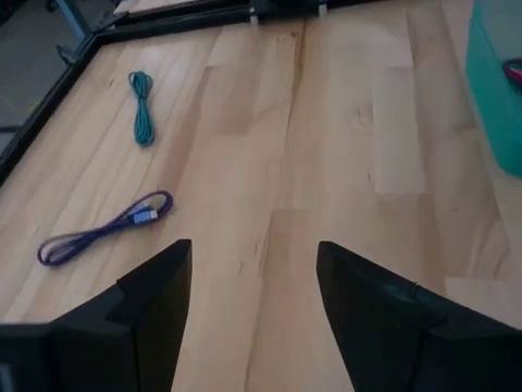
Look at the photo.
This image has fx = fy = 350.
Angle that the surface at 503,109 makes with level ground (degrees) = 83
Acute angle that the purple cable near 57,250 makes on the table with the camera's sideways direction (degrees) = 20
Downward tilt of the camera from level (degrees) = 51
